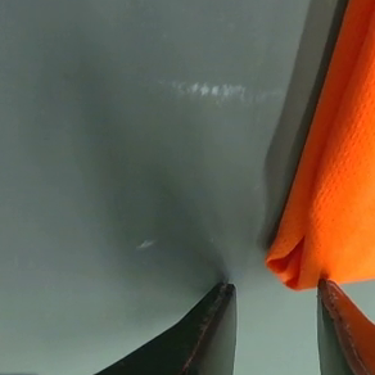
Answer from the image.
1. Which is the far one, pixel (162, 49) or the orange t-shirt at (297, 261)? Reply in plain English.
Between pixel (162, 49) and the orange t-shirt at (297, 261), the one lying at greater depth is the orange t-shirt at (297, 261).
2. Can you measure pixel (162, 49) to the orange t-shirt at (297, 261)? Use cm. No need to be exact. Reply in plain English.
Measured in 3D, the distance from pixel (162, 49) to the orange t-shirt at (297, 261) is 7 centimetres.
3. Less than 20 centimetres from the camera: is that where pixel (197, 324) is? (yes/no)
yes
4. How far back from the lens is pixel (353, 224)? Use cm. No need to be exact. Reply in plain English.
Pixel (353, 224) is at a depth of 14 centimetres.
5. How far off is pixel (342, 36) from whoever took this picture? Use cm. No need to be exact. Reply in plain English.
The camera is separated from pixel (342, 36) by 11 centimetres.
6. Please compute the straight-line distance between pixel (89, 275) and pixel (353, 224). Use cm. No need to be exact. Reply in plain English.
The vector from pixel (89, 275) to pixel (353, 224) has a length of 7 centimetres.
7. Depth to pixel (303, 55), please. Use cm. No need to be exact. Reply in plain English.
The range from the camera to pixel (303, 55) is 11 centimetres.
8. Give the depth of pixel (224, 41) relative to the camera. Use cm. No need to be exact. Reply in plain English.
Looking through the camera, pixel (224, 41) is about 11 centimetres away.
